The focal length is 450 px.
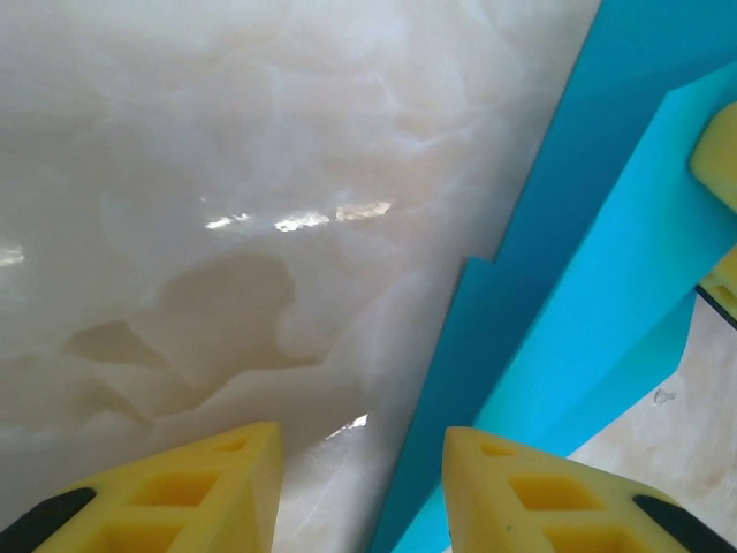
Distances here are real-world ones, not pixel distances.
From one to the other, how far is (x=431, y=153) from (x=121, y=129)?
0.206 feet

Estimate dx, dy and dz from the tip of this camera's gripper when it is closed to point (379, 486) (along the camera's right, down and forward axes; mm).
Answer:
(4, 16, 15)

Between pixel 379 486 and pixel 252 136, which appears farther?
pixel 379 486

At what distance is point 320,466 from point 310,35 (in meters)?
0.090

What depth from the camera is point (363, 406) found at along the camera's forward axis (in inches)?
4.09

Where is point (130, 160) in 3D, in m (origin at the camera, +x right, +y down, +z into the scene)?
(-0.039, -0.020, 0.076)

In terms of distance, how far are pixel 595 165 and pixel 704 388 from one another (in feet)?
0.436

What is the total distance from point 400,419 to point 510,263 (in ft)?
0.150

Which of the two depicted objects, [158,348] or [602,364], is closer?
[158,348]

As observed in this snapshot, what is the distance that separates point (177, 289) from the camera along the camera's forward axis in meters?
0.082

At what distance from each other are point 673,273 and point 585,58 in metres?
0.059

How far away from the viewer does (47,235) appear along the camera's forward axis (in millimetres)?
72

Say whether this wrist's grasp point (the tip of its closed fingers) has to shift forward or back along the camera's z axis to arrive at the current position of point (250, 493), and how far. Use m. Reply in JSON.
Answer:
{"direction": "back", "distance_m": 0.024}

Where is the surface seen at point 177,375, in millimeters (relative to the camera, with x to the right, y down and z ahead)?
(-34, 18, 84)

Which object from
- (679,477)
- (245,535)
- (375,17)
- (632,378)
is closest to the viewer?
(245,535)

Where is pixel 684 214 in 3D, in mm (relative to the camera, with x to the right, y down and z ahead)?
(68, -14, 94)

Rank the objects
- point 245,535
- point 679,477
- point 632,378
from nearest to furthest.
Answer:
point 245,535 < point 632,378 < point 679,477

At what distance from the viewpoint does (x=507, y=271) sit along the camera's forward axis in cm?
10.6

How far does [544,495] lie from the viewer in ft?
0.233

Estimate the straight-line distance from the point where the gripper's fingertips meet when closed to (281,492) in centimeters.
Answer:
2.2

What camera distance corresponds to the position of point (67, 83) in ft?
0.231

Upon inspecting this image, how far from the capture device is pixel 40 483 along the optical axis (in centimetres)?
7.6

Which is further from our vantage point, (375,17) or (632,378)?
(632,378)

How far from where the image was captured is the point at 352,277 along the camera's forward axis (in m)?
0.098

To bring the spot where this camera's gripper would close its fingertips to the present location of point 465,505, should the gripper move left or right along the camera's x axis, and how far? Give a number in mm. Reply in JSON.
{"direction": "right", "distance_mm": 17}

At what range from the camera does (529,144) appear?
0.383ft
